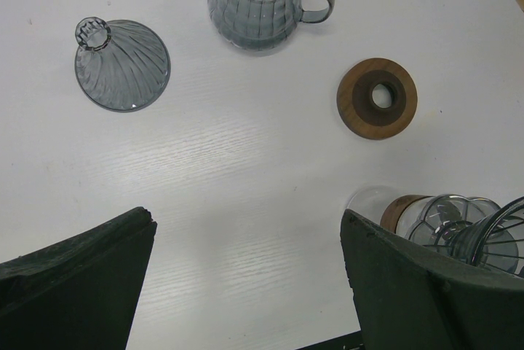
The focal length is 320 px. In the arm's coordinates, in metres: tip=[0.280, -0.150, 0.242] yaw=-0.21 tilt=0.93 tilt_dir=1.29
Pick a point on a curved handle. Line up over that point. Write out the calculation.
Curved handle: pixel (311, 16)
Where the gripper would land: (236, 199)
Offset right in the picture ≈ 0.088 m
Offset up in the picture ≈ 0.213 m
Picture right, in the arm's axes = (cos(yaw), sin(yaw)) = (cos(-0.21), sin(-0.21)) = (0.978, -0.208)
Picture up, in the arm's axes = (-sin(yaw), cos(yaw)) = (0.208, 0.978)
Move = offset right × picture right + offset up × picture up = 0.088 × (0.978, -0.208) + 0.213 × (0.208, 0.978) = (0.130, 0.190) m
Target = tip + move = (0.280, -0.150) + (0.130, 0.190) = (0.410, 0.040) m
Length of the move = √(0.130² + 0.190²) = 0.230 m
Lined up already (within 0.02 m)? 0.230 ≥ 0.02, so no
